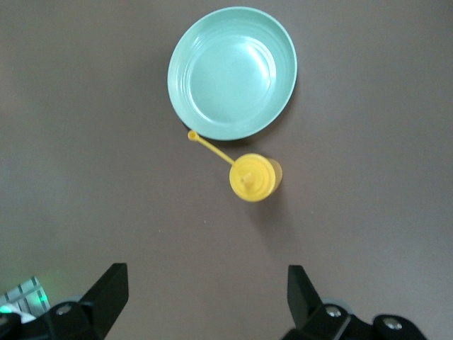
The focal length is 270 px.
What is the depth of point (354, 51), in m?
0.384
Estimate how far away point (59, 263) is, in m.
0.510
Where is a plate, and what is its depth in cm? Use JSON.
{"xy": [233, 66], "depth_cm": 42.3}
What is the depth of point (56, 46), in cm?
52.4
